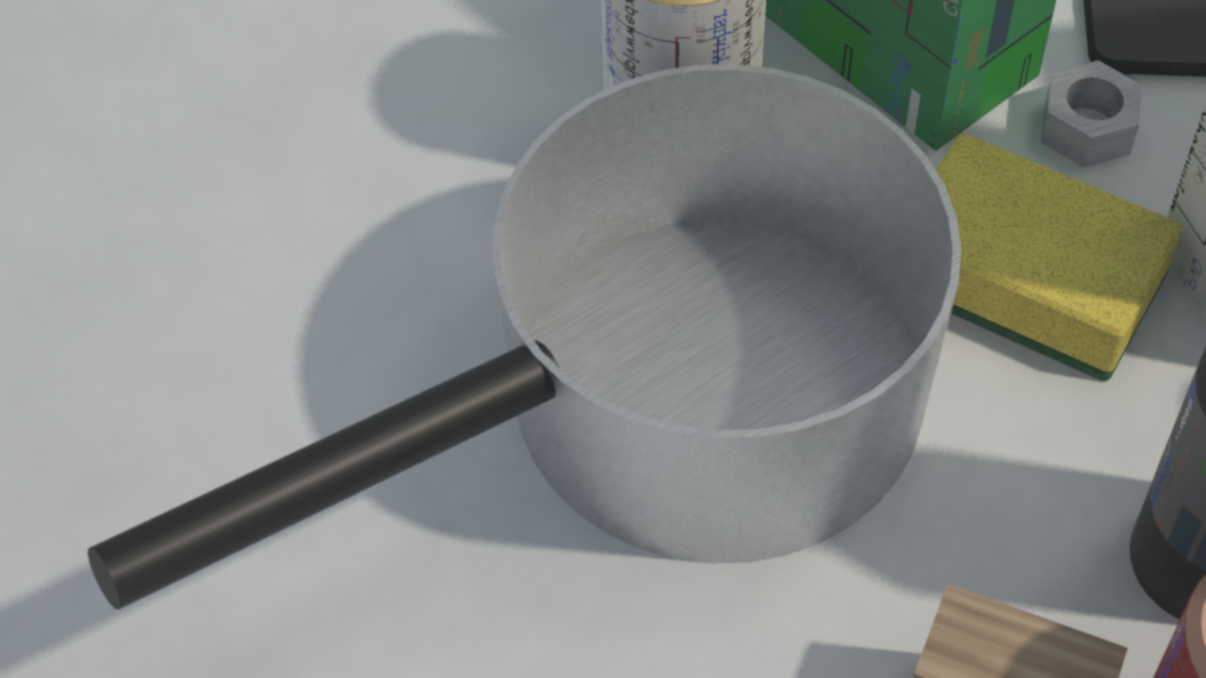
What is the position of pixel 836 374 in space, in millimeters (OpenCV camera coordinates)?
(93, 14, 816)

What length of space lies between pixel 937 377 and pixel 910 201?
3.13 inches

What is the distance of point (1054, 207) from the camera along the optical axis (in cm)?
82.2

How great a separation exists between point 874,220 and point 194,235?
0.942 feet

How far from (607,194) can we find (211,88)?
205mm

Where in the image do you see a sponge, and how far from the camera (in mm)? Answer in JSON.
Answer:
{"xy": [1052, 256], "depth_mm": 808}

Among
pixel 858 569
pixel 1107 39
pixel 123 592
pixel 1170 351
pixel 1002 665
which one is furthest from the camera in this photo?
pixel 1107 39

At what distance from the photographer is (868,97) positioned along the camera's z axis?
90.2 cm

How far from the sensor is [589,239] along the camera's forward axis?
33.12 inches

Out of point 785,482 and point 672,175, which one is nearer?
point 785,482

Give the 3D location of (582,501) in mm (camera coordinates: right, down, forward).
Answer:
(-8, 62, 774)

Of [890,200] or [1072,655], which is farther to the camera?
[890,200]

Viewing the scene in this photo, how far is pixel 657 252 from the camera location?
0.852m

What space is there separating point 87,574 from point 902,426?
313mm

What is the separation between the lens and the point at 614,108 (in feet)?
2.591

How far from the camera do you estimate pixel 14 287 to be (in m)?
0.854

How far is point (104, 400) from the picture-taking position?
0.821 m

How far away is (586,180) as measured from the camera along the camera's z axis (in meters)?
0.811
